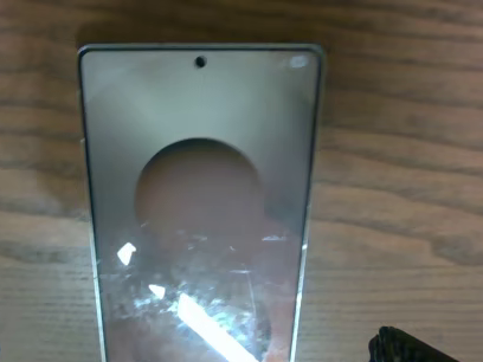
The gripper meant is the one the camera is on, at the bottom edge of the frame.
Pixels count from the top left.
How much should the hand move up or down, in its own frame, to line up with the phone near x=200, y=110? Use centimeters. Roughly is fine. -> up 5
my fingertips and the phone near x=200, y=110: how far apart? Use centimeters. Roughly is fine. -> 7
